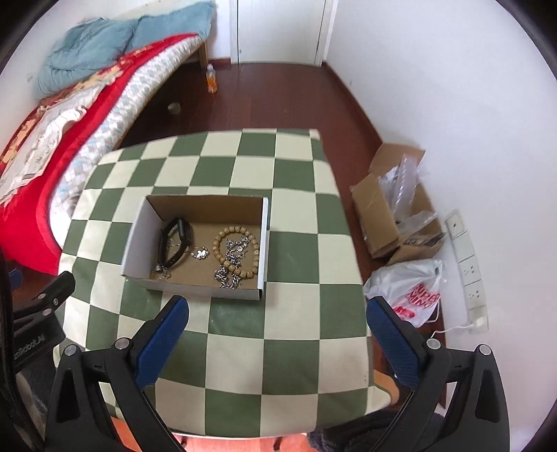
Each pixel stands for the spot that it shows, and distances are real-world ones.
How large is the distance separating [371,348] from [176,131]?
1371 mm

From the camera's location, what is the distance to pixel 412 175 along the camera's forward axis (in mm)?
736

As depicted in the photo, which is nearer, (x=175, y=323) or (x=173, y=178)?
(x=175, y=323)

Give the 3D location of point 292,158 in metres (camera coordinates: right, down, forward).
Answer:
(0.031, -0.155, 0.408)

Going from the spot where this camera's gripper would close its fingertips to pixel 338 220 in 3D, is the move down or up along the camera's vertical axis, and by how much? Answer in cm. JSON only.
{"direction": "up", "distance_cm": 6.2}

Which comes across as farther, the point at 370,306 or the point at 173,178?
the point at 173,178

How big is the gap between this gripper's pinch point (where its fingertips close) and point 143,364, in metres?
0.088

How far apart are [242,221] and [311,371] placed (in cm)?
24.2

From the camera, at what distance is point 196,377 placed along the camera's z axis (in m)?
0.231

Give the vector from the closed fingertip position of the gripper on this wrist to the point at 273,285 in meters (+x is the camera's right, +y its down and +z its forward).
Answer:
(-0.005, 0.033, 0.169)

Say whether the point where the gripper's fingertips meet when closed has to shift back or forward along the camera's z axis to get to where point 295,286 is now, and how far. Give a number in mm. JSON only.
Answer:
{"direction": "forward", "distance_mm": 170}

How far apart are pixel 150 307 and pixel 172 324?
23.2cm

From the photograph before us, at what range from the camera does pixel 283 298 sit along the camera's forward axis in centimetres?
29.0

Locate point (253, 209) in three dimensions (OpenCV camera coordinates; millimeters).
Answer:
(-33, -38, 300)

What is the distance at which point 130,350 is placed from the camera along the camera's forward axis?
6.1 centimetres

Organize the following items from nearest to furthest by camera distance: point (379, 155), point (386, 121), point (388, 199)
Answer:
point (379, 155), point (388, 199), point (386, 121)

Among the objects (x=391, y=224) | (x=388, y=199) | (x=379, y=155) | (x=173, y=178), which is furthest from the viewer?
(x=388, y=199)

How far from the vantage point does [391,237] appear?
655 mm

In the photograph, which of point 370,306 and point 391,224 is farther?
point 391,224

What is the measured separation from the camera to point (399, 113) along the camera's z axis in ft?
2.727

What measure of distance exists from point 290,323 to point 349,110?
61.15 inches

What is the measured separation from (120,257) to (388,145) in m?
0.854

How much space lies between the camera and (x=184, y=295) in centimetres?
28.1

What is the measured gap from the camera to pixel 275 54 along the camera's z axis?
1601 millimetres

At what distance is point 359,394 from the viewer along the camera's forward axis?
23.0cm

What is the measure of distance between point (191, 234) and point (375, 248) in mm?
627

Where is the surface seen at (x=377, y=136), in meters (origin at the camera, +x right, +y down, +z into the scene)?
(0.605, -0.600, 1.088)
